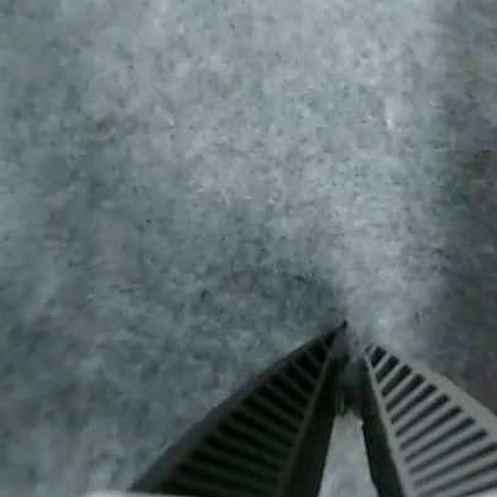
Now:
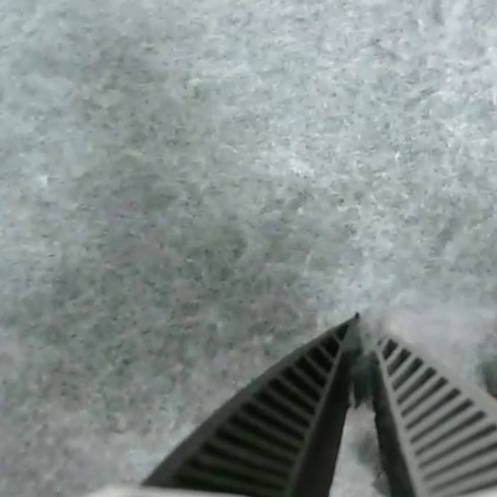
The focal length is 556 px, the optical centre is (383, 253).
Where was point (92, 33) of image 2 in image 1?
out of view
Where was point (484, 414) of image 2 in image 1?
on the gripper
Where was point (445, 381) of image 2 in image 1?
on the gripper
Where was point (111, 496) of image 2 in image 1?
on the gripper
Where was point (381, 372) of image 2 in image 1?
on the gripper
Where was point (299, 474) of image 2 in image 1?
on the gripper
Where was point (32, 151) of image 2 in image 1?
out of view
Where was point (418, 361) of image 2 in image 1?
on the gripper
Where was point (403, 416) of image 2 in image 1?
on the gripper
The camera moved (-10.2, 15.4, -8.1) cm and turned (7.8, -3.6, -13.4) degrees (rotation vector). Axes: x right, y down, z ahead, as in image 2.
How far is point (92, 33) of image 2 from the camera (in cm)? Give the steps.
Match in image 1: out of view, so can't triangulate
Estimated depth ≈ 21.4 cm
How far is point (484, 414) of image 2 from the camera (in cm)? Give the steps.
Match in image 1: it moves with the camera, so can't triangulate
Estimated depth ≈ 9.8 cm
